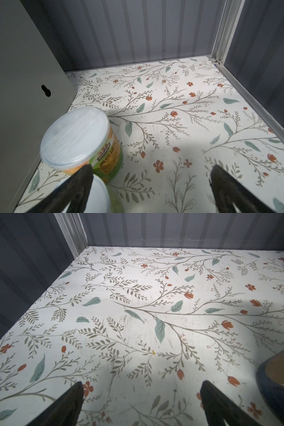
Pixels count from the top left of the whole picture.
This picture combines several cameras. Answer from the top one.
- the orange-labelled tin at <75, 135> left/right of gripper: left
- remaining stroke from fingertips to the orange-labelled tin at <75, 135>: 4.8 cm
